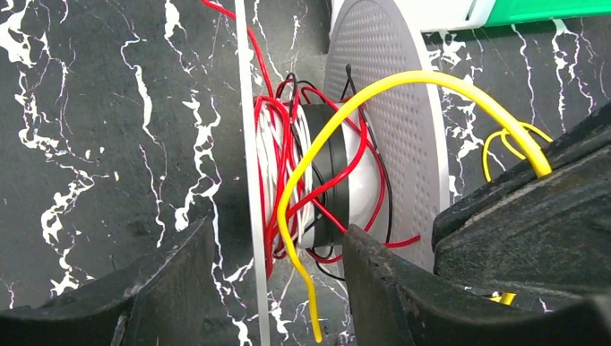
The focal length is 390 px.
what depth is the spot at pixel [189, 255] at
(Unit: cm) 10.6 cm
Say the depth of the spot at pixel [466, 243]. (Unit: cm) 9.6 cm
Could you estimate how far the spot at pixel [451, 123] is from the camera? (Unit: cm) 33.8 cm
